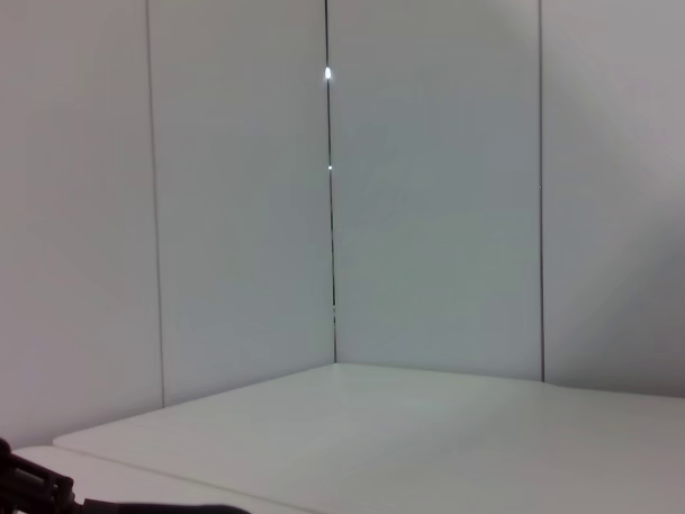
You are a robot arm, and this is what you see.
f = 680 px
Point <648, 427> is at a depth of 80.7 centimeters.
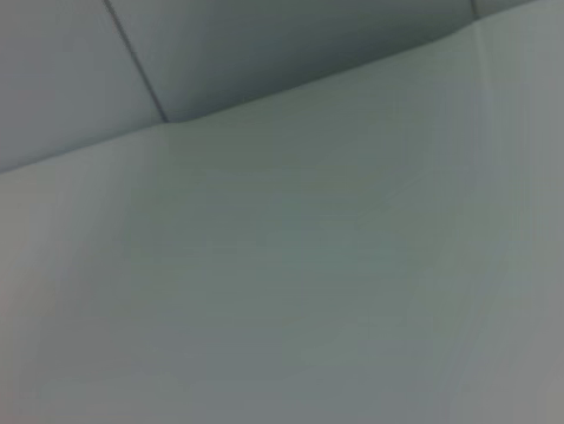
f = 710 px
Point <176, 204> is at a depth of 68.8 centimeters.
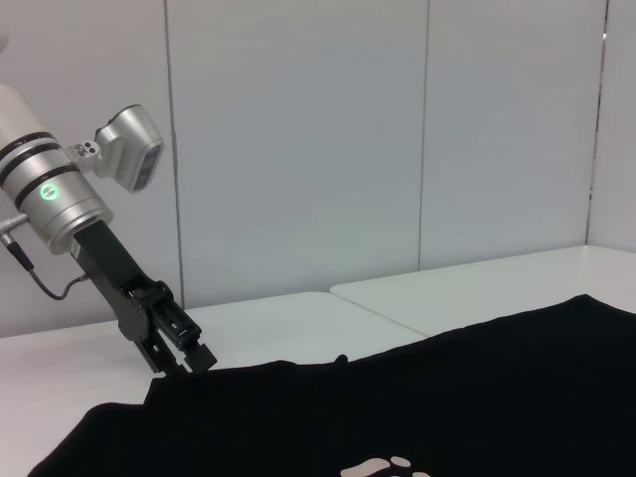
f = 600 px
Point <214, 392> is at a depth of 52.8 centimeters.
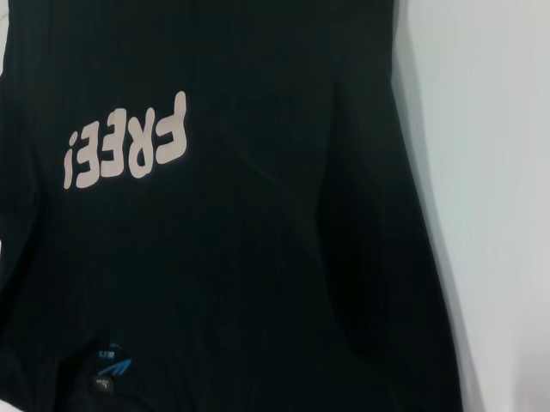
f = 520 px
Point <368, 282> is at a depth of 25.0 centimeters.
